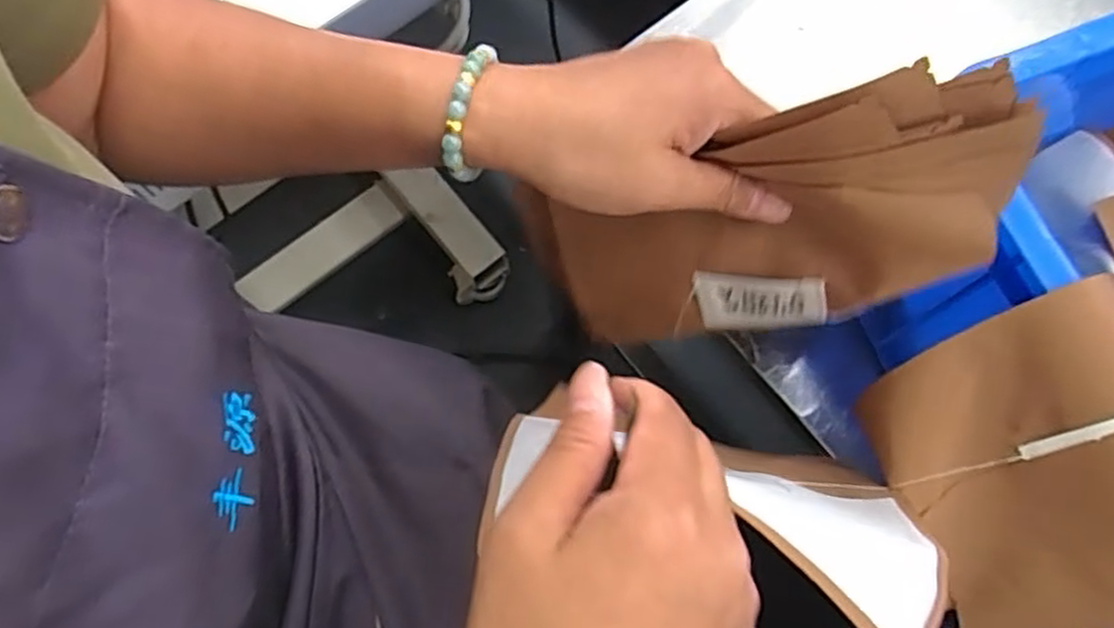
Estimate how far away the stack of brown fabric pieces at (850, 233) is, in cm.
33.2
